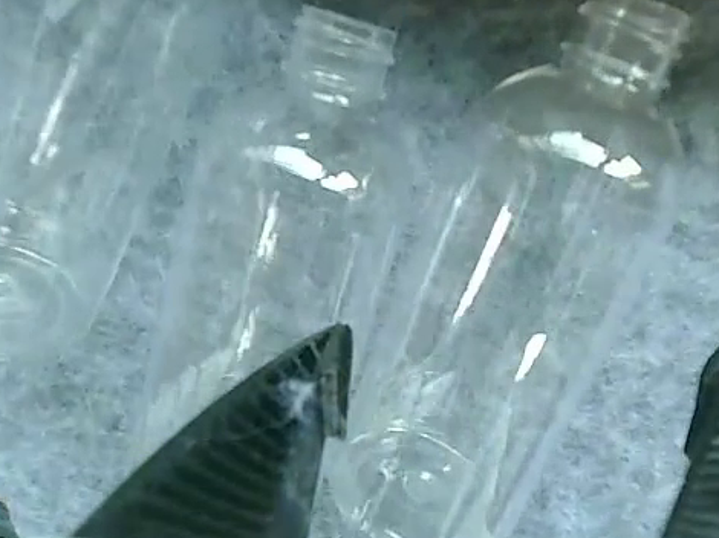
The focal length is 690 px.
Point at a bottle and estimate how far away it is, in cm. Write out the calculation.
Location: (523, 278)
Endpoints: (432, 235), (622, 323)
Apparent size = sqrt((622 - 432)^2 + (323 - 235)^2) = 209 px
True size ≈ 4.7 cm
Distance = focal length * true size / apparent size = 690 * 4.7 / 209 = 15.5 cm
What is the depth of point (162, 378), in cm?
16.8
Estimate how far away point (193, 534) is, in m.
0.081
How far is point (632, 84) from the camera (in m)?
0.116
